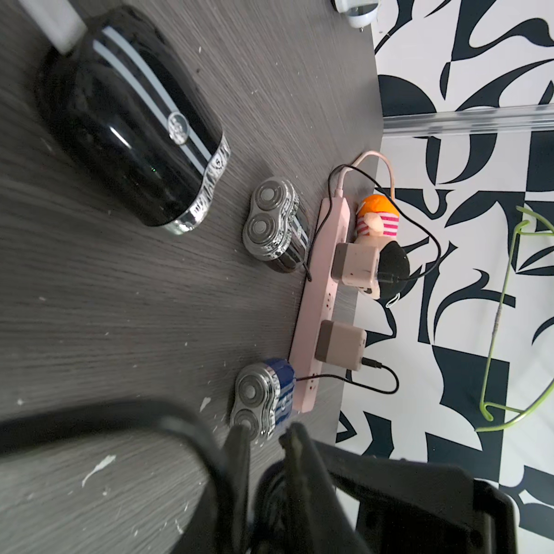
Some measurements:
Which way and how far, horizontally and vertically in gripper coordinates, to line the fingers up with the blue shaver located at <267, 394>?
right 0.003 m; down 0.090 m
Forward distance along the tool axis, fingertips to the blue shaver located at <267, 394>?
0.098 m
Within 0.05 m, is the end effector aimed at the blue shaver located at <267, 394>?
no
